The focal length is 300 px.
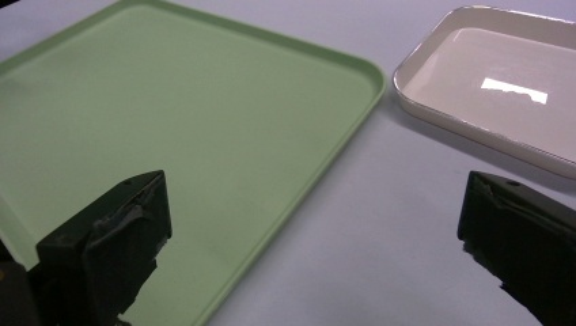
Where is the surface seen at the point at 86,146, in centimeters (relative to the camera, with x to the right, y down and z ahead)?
(-17.1, -1.4, 24.9)

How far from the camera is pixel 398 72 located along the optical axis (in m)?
0.23

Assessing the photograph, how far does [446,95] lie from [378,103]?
5.3 centimetres

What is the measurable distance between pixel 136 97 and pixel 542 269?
306mm

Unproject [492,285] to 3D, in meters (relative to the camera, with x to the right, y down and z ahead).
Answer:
(0.106, 0.064, 0.152)

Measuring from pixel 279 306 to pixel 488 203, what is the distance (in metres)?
0.12

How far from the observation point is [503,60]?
0.25 m

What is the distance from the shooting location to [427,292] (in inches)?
6.05

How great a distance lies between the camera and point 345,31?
0.30m

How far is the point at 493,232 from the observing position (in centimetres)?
7.6

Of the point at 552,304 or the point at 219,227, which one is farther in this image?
the point at 219,227

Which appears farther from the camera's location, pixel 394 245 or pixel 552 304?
pixel 394 245

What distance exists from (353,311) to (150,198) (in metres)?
0.12

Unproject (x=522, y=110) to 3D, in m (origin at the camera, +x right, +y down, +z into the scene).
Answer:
(0.172, -0.038, 0.215)

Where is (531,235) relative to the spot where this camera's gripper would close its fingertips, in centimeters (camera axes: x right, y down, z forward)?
(4.6, 1.0, -4.6)

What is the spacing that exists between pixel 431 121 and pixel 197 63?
0.742 feet

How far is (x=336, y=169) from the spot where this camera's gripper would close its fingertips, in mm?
95

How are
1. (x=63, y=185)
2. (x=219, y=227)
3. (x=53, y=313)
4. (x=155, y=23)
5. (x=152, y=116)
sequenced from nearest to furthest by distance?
(x=53, y=313)
(x=219, y=227)
(x=63, y=185)
(x=152, y=116)
(x=155, y=23)

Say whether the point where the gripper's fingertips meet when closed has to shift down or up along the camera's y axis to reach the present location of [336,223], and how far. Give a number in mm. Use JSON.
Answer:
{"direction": "down", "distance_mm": 31}

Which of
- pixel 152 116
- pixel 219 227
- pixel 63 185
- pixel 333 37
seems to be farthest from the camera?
pixel 333 37

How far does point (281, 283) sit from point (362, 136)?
0.12 metres

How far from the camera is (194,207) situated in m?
0.20

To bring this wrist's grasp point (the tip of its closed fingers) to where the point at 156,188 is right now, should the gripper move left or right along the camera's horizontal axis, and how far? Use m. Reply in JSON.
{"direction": "left", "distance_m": 0.044}

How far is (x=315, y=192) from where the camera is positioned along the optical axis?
0.20m

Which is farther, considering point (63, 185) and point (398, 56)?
point (398, 56)

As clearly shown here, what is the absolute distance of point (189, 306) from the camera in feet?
0.53

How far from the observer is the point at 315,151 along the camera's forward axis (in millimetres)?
215
